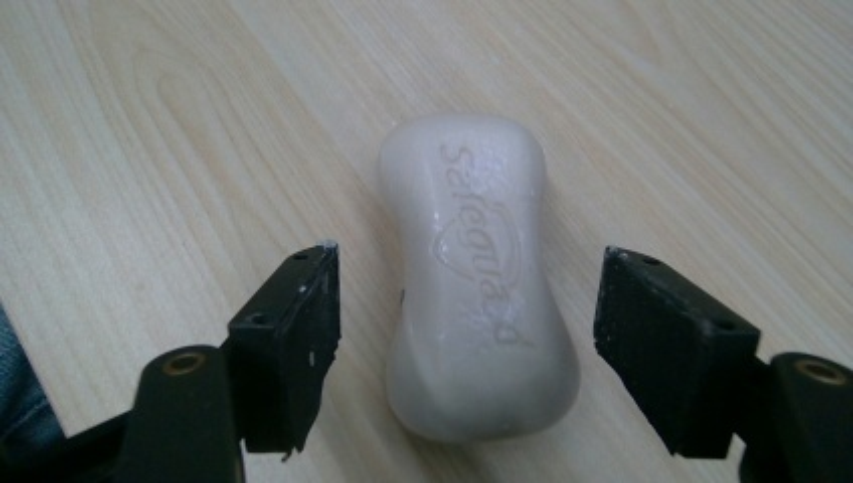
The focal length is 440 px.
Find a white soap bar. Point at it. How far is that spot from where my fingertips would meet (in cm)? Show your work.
Where the fingertips would meet: at (460, 266), depth ≈ 11.2 cm
White soap bar: at (483, 377), depth ≈ 10.5 cm
Forward = object depth - fingertip depth = 10.5 - 11.2 = -0.7 cm
Right of the fingertips ≈ 0.5 cm
Down from the fingertips ≈ 2.6 cm
Total distance = √(forward² + right² + down²) = √((-0.7)² + 0.5² + 2.6²) = 2.7 cm
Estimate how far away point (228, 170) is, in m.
0.144
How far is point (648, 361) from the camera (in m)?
0.080
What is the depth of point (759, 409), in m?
0.064
